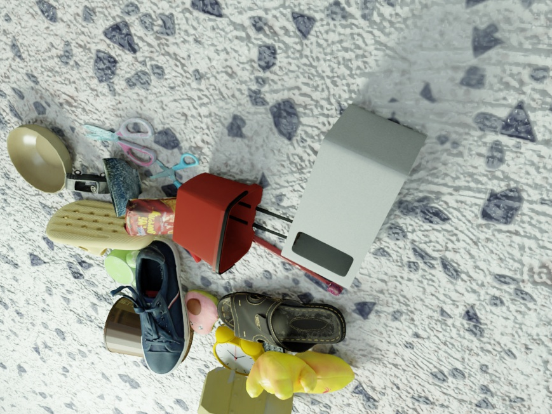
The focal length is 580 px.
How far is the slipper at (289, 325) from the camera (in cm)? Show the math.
Opposite edges: (218, 313), (346, 333)
Physical size across the view ≈ 24.6 cm
Size in pixels = √((346 − 218)² + (333 − 313)²) = 130 px
Depth = focal length × physical size / size in pixels = 580 × 24.6 / 130 = 109.8 cm
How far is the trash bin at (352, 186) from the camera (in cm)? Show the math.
Opposite edges: (385, 118), (309, 270)
Physical size across the view ≈ 24.8 cm
Size in pixels = √((385 − 309)² + (270 − 118)²) = 170 px
Depth = focal length × physical size / size in pixels = 580 × 24.8 / 170 = 84.6 cm
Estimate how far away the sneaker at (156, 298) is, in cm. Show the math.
Opposite edges: (141, 249), (164, 374)
Physical size across the view ≈ 25.6 cm
Size in pixels = √((164 − 141)² + (374 − 249)²) = 127 px
Depth = focal length × physical size / size in pixels = 580 × 25.6 / 127 = 116.9 cm
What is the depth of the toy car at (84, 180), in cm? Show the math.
Opposite edges: (65, 180), (108, 185)
Physical size across the view ≈ 8.5 cm
Size in pixels = √((108 − 65)² + (185 − 180)²) = 43 px
Depth = focal length × physical size / size in pixels = 580 × 8.5 / 43 = 114.7 cm
